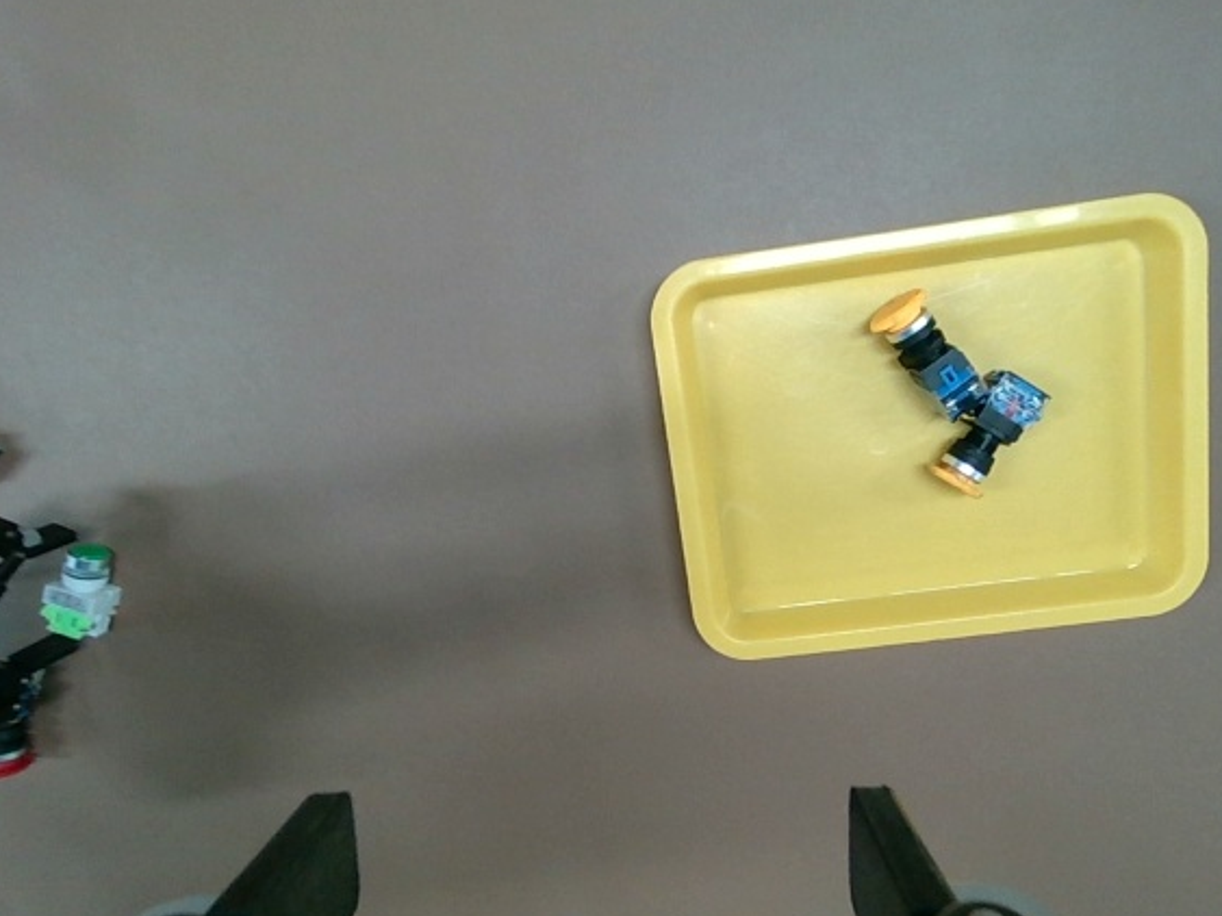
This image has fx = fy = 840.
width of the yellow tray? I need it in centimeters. roughly 33.4 centimeters
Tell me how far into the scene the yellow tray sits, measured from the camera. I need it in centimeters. roughly 57.4 centimeters
